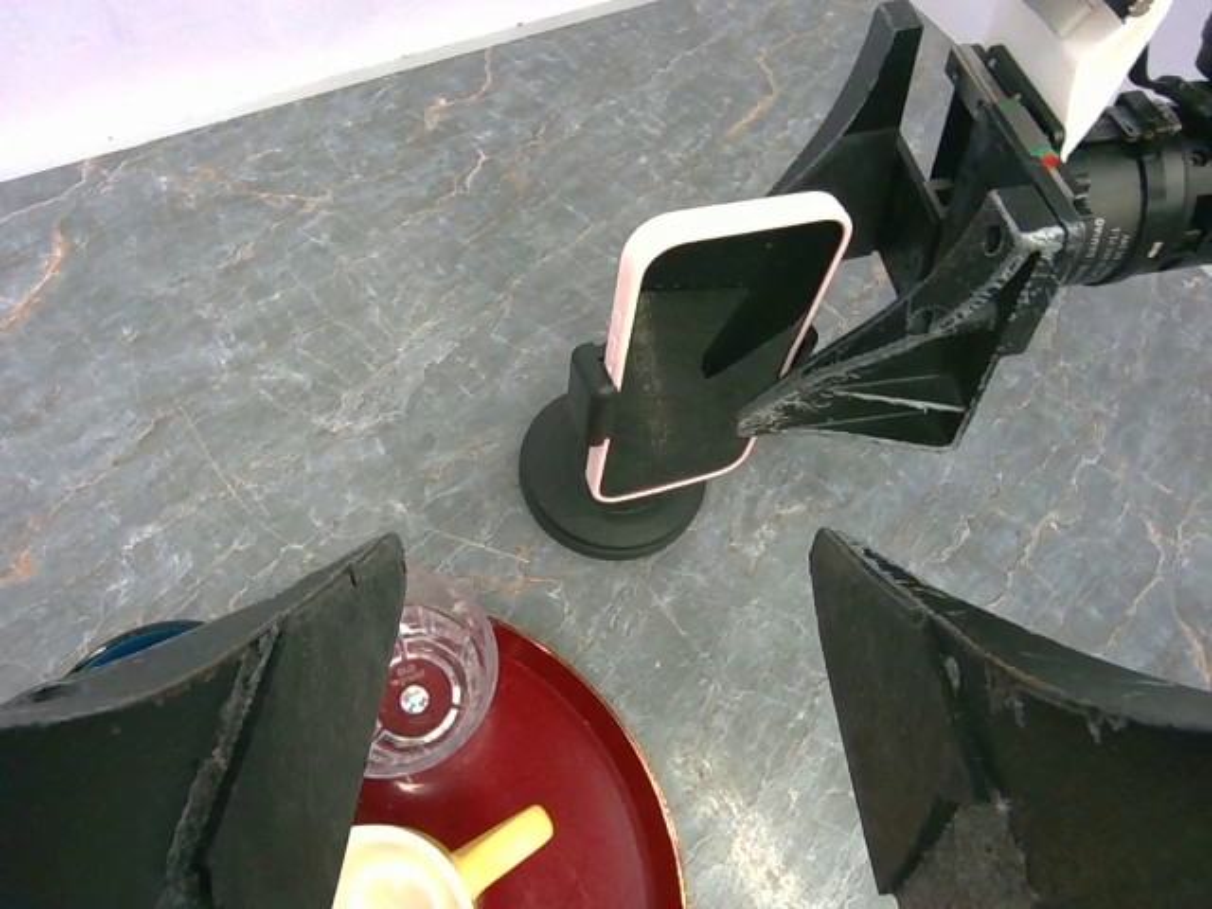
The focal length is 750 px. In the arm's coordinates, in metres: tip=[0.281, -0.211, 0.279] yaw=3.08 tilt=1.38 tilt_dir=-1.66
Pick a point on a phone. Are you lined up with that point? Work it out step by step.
Phone: pixel (724, 338)
Spot straight below the gripper: (548, 735)
Gap right in the image ≈ 0.049 m
Gap up in the image ≈ 0.104 m
Image right, in the arm's axes = (cos(yaw), sin(yaw)) = (cos(3.08), sin(3.08)) = (-0.998, 0.062)
Image up, in the arm's axes = (-sin(yaw), cos(yaw)) = (-0.062, -0.998)
Move = gap right × image right + gap up × image up = 0.049 × (-0.998, 0.062) + 0.104 × (-0.062, -0.998) = (-0.055, -0.101) m
Goal = tip + move = (0.281, -0.211) + (-0.055, -0.101) = (0.226, -0.312) m
Distance to move = √((-0.055)² + (-0.101)²) = 0.115 m
Lined up (within 0.02 m)? 0.115 ≥ 0.02, so no
